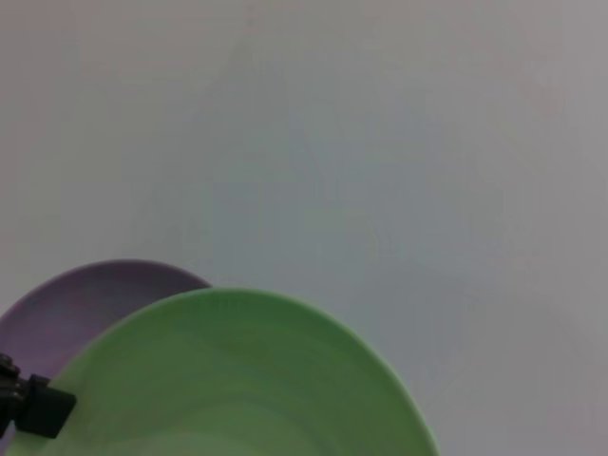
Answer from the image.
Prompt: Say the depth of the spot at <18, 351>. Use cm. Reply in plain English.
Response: Depth: 39.9 centimetres.

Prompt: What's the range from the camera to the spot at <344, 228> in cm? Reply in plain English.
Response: The depth is 60.0 centimetres.

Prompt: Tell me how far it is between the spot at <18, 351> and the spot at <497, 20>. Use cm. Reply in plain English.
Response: Looks like 58.0 centimetres.

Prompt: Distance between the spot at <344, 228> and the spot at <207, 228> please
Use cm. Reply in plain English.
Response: Around 14.6 centimetres.

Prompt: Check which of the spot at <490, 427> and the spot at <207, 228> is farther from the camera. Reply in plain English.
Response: The spot at <207, 228>, by depth.

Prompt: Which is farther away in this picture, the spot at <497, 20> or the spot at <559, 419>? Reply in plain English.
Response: My answer is the spot at <497, 20>.

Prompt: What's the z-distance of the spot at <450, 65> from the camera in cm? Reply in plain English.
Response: Depth: 64.3 centimetres.

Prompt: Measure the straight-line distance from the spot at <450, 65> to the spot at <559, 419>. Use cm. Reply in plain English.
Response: Somewhere around 38.0 centimetres.

